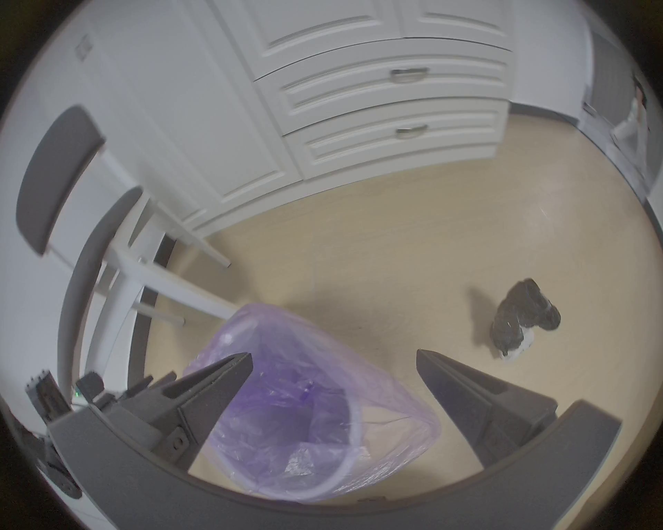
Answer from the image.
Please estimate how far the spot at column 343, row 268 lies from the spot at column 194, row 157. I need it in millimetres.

629 mm

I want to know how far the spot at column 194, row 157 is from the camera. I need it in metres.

0.457 m

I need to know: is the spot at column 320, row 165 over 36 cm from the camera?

yes

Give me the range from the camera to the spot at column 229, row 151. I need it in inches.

18.7 in

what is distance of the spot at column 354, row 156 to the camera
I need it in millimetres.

546 mm

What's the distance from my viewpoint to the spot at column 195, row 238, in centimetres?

50.0 cm

